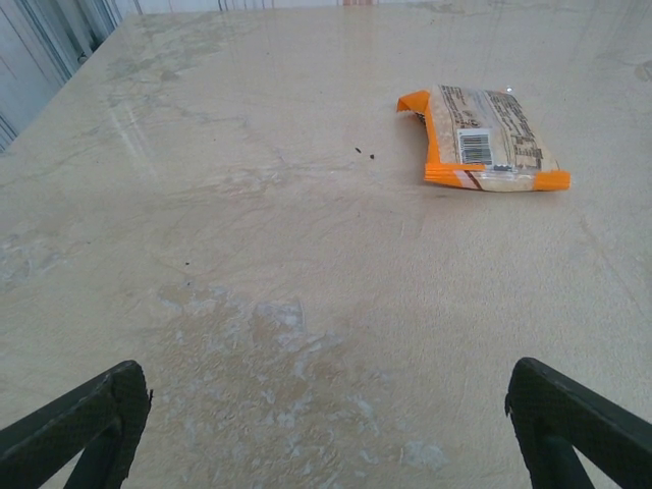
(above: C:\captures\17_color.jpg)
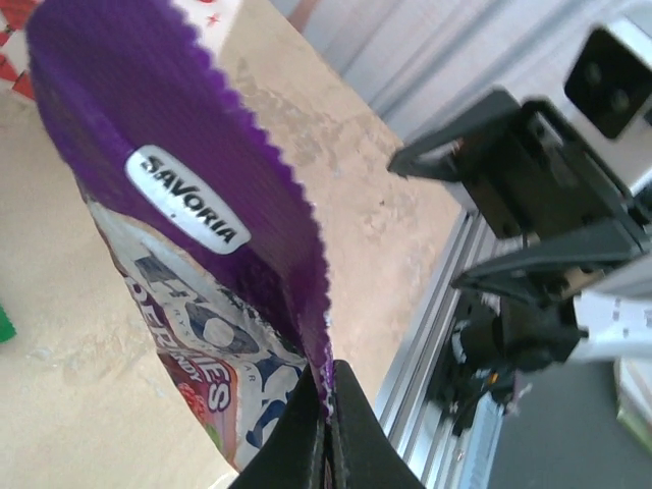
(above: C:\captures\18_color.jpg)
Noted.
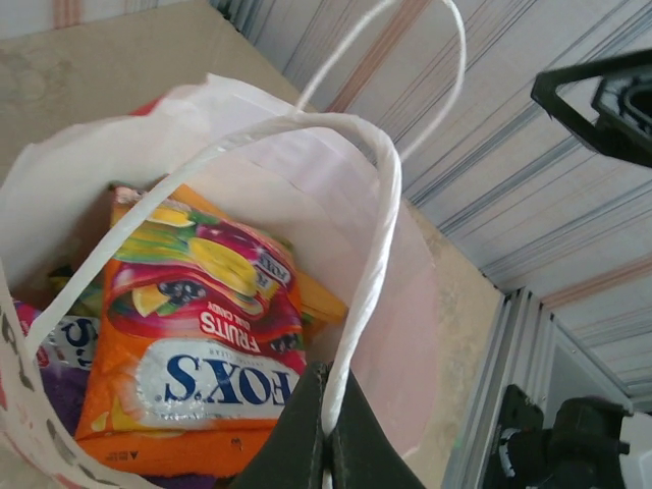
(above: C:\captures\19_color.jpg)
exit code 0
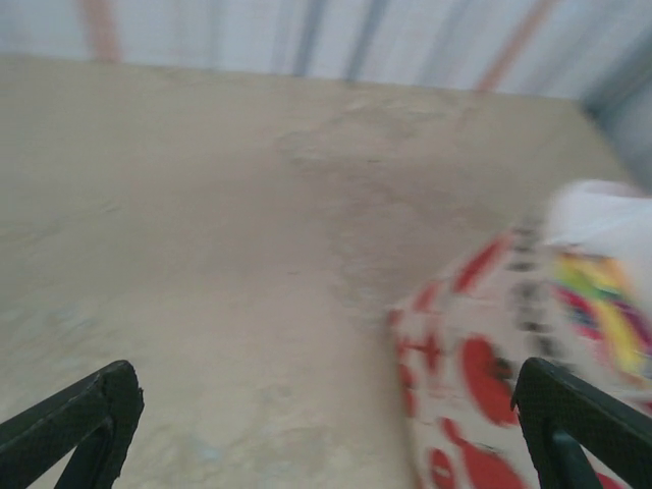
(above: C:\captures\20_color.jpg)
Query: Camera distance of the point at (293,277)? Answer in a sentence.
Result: The photo places the point at (293,277) at a depth of 43.8 cm.
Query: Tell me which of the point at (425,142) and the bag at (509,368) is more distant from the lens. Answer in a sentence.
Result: Between the point at (425,142) and the bag at (509,368), the one lying at greater depth is the point at (425,142).
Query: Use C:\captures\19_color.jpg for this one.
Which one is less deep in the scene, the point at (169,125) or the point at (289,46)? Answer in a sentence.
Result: Looking at the point at (169,125) and the point at (289,46), what sits nearer the lens is the point at (169,125).
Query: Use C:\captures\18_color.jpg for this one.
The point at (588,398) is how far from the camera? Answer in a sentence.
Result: The distance from the camera to the point at (588,398) is 63.6 cm.
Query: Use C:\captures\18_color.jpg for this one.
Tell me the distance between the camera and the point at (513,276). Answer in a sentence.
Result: The z-distance from the camera to the point at (513,276) is 21.3 cm.
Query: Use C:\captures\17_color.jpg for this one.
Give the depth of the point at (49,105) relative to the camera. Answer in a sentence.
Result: The point at (49,105) lies at roughly 31.7 cm from the camera.
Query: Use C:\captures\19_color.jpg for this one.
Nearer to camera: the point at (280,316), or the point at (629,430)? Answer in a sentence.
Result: Of the point at (280,316) and the point at (629,430), the shallower in depth is the point at (280,316).
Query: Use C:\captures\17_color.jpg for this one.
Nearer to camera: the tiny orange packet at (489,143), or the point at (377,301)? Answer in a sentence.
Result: Between the tiny orange packet at (489,143) and the point at (377,301), the one closer to the camera is the point at (377,301).
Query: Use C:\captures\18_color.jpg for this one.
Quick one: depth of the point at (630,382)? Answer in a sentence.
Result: The camera depth at the point at (630,382) is 68.6 cm.
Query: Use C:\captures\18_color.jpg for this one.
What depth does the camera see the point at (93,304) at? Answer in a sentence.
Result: Along the camera's viewing axis, the point at (93,304) is 31.5 cm out.
